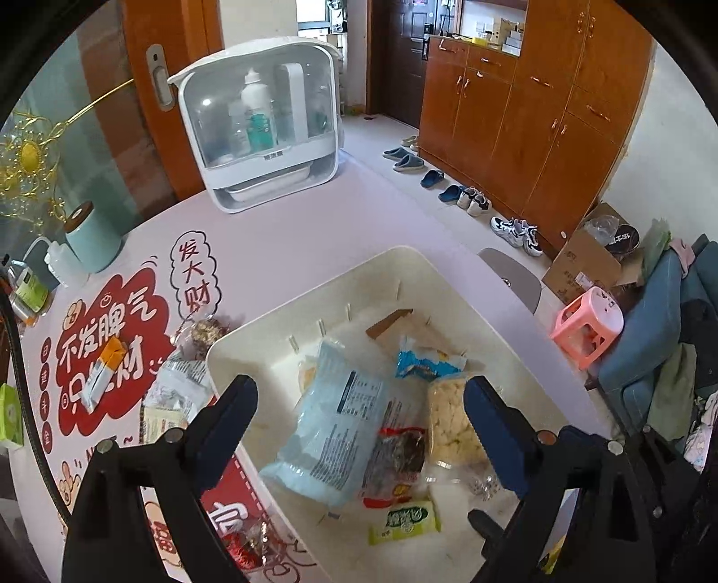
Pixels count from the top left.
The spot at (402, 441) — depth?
approx. 8 inches
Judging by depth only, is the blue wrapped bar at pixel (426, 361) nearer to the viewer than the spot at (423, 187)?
yes
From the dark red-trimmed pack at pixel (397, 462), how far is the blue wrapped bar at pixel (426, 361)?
approx. 4 inches
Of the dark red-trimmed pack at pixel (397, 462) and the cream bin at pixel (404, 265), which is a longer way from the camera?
the cream bin
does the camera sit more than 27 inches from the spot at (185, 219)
no
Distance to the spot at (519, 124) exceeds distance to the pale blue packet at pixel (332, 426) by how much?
approx. 35 inches
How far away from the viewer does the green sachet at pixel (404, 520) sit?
approx. 8 inches
